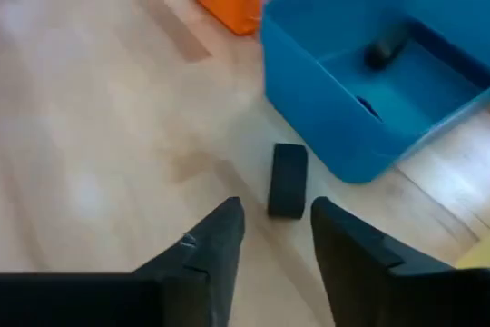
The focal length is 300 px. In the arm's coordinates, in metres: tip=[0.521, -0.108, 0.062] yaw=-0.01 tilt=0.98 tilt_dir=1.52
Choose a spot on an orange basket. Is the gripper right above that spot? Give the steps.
Orange basket: pixel (238, 13)
Going straight down, the gripper lands at: (266, 262)
Offset right in the image ≈ -0.021 m
Offset up in the image ≈ 0.195 m
Image right, in the arm's axes = (cos(yaw), sin(yaw)) = (cos(-0.01), sin(-0.01)) = (1.000, -0.010)
Image up, in the arm's axes = (-sin(yaw), cos(yaw)) = (0.010, 1.000)
Move = offset right × image right + offset up × image up = -0.021 × (1.000, -0.010) + 0.195 × (0.010, 1.000) = (-0.019, 0.195) m
New position = tip + move = (0.521, -0.108) + (-0.019, 0.195) = (0.502, 0.087) m
Distance to move = √((-0.019)² + 0.195²) = 0.196 m
Lined up (within 0.02 m)? 0.196 ≥ 0.02, so no
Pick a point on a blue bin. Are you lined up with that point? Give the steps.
Blue bin: pixel (474, 51)
Going straight down, the gripper lands at: (266, 262)
Offset right in the image ≈ 0.178 m
Offset up in the image ≈ 0.169 m
Image right, in the arm's axes = (cos(yaw), sin(yaw)) = (cos(-0.01), sin(-0.01)) = (1.000, -0.010)
Image up, in the arm's axes = (-sin(yaw), cos(yaw)) = (0.010, 1.000)
Move = offset right × image right + offset up × image up = 0.178 × (1.000, -0.010) + 0.169 × (0.010, 1.000) = (0.180, 0.167) m
New position = tip + move = (0.521, -0.108) + (0.180, 0.167) = (0.701, 0.059) m
Distance to move = √(0.180² + 0.167²) = 0.246 m
Lined up (within 0.02 m)? 0.246 ≥ 0.02, so no
